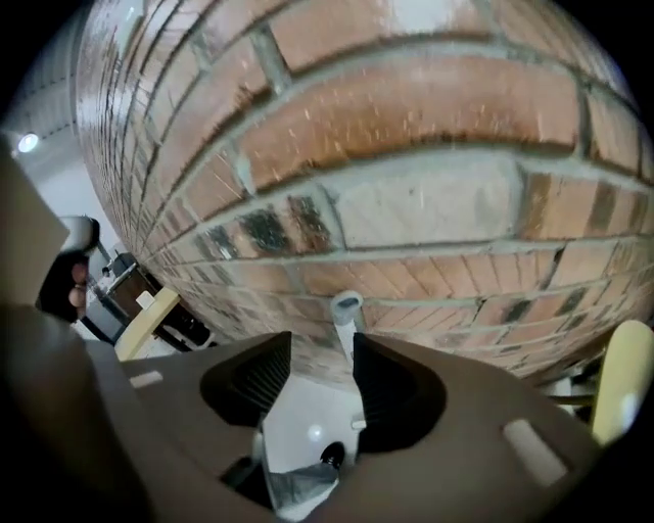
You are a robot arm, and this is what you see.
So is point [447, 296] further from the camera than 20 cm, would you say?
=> nope
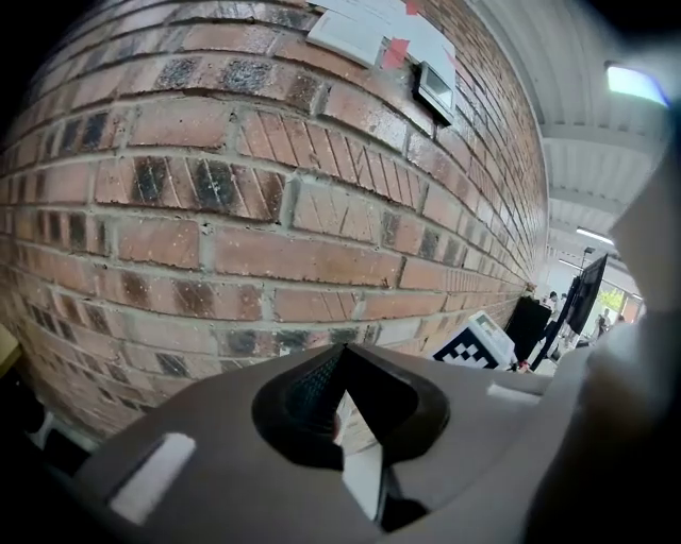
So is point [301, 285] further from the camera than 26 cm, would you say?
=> nope
